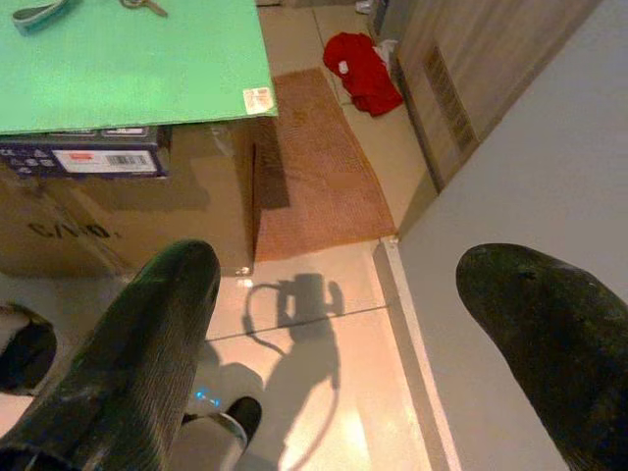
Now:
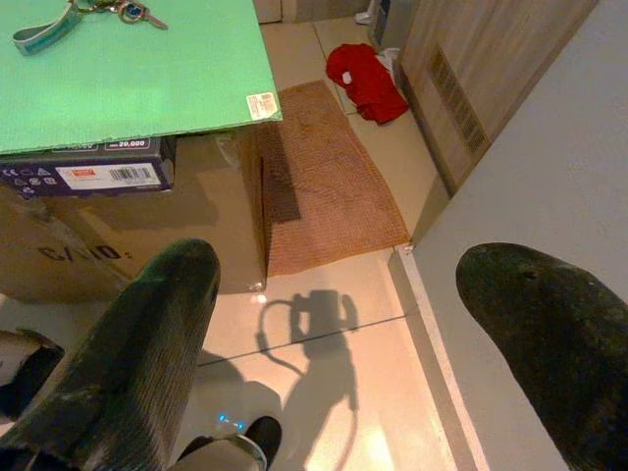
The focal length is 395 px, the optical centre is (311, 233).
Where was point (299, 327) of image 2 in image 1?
[286, 311]
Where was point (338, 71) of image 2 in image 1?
[334, 59]
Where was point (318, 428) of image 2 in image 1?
[297, 409]
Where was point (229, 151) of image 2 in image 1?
[223, 140]
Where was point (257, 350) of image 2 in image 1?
[243, 333]
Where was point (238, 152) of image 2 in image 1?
[233, 142]
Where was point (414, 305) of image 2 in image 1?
[396, 297]
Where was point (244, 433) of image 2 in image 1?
[226, 411]
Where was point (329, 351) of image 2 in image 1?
[313, 335]
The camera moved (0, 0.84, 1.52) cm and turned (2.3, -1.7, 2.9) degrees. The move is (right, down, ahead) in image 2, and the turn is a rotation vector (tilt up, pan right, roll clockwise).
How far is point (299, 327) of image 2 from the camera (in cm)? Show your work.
Same point in image 1: (286, 311)
Lens distortion: small
With the camera's turn undone = (286, 311) rotated by (-2.3, 1.7, -2.9) degrees = (302, 328)
Parallax in x = 302 - 299 = 3 px, too small to triangulate
Depth ~ 80.1 cm
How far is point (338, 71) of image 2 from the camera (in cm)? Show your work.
Same point in image 1: (334, 59)
Lens distortion: small
With the camera's turn undone = (334, 59) rotated by (-2.3, 1.7, -2.9) degrees = (337, 76)
Parallax in y = 76 - 71 = 5 px, too small to triangulate
Depth ~ 101.6 cm
